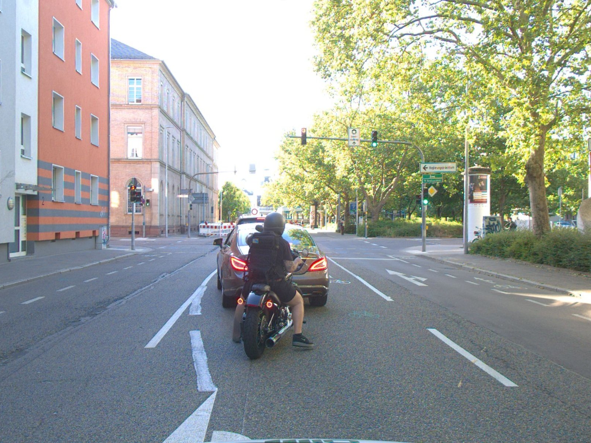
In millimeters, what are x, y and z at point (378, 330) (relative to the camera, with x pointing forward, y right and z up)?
(8431, 1172, -1460)

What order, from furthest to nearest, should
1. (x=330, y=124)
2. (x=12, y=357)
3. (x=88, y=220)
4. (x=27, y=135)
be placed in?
1. (x=330, y=124)
2. (x=88, y=220)
3. (x=27, y=135)
4. (x=12, y=357)

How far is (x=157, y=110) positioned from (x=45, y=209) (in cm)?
2702

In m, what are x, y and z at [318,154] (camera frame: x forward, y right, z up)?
(70.70, 2.69, 7.51)

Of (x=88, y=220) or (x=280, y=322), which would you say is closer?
(x=280, y=322)

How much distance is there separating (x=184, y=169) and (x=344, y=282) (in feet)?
157

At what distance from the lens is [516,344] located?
7703 mm

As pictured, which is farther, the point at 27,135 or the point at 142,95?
the point at 142,95

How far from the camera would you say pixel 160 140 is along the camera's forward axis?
48943 mm

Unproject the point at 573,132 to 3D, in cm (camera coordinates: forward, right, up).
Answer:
(2182, 1006, 307)

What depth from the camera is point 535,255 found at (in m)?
20.4

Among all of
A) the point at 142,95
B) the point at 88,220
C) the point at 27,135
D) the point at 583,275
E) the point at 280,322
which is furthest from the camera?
the point at 142,95

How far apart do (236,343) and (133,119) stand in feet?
145

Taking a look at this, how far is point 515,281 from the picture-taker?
16480 mm

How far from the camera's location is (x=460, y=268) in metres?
20.6

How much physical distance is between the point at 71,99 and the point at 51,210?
5066mm

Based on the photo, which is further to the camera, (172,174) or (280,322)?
(172,174)

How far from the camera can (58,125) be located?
24156mm

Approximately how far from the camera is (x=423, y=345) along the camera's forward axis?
24.6ft

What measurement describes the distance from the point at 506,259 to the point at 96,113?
64.4ft

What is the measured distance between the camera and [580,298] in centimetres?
1279

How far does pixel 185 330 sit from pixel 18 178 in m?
14.3

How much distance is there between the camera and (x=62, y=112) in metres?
24.2
